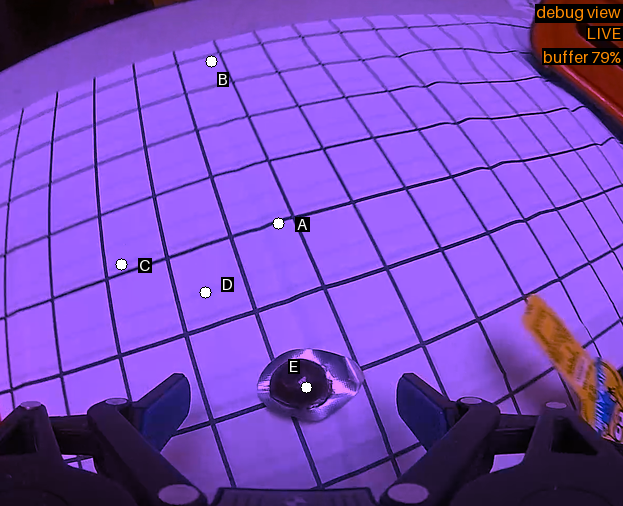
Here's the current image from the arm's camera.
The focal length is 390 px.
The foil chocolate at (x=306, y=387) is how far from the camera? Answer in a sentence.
I'd say 17.7 centimeters.
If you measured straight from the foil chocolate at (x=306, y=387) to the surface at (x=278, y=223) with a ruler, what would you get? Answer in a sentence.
My estimate is 9.4 centimeters.
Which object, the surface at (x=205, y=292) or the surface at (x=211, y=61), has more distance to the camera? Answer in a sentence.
It would be the surface at (x=211, y=61).
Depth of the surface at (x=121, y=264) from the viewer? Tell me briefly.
Maybe 20.5 centimeters.
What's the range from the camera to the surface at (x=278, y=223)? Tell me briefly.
Looks like 22.4 centimeters.
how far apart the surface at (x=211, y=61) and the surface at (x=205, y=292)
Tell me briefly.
Approximately 21.3 centimeters.
